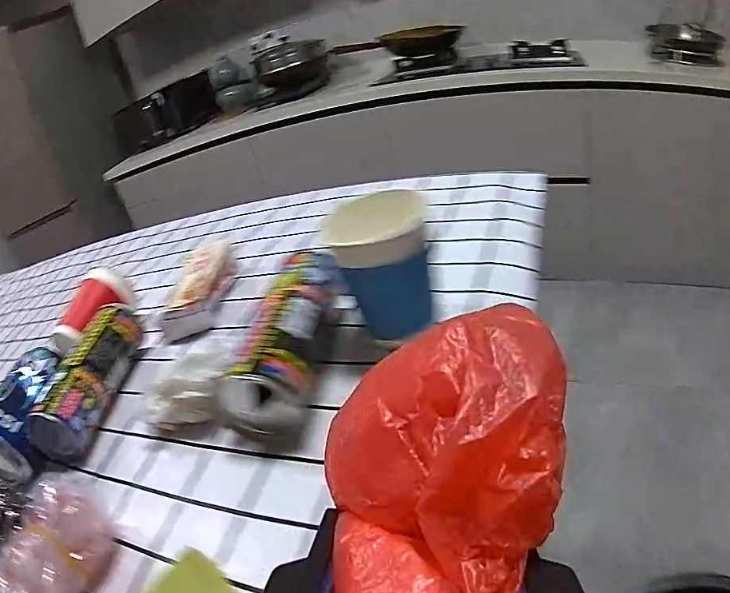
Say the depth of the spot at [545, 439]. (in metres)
0.08 m.

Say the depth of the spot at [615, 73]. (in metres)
1.28 m.

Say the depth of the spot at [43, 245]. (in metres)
2.31 m.

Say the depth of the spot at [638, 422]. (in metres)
1.17 m.

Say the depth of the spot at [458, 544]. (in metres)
0.08 m.

